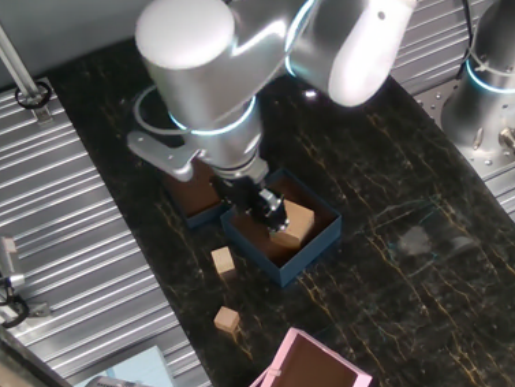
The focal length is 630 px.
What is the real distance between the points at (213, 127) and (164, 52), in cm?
12.4
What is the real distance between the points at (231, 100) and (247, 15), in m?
0.09
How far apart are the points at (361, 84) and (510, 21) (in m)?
0.43
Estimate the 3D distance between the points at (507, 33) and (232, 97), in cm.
51.3
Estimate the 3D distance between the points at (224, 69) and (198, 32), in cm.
5.8
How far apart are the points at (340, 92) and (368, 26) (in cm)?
7.0
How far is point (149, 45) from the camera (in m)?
0.58
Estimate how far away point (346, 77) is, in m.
0.63
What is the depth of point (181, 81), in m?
0.62
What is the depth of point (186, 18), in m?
0.57
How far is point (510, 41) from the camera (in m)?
0.99
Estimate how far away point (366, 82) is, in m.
0.65
